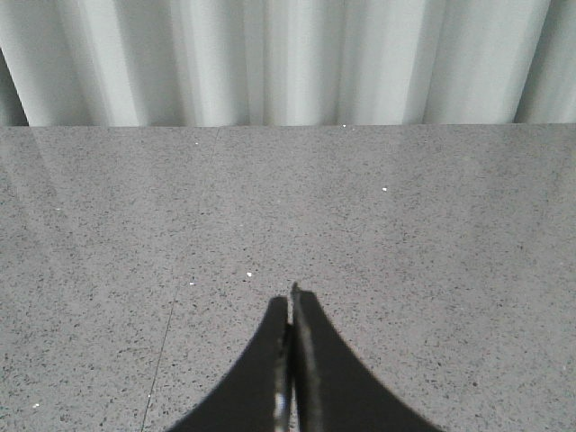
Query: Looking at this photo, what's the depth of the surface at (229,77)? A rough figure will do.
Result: 63 centimetres
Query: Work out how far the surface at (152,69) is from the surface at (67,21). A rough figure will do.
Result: 12 centimetres
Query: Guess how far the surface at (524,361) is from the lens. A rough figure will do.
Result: 34 centimetres
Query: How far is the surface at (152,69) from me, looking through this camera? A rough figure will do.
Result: 63 centimetres
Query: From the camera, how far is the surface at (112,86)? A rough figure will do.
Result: 63 centimetres
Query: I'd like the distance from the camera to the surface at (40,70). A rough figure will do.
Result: 62 centimetres
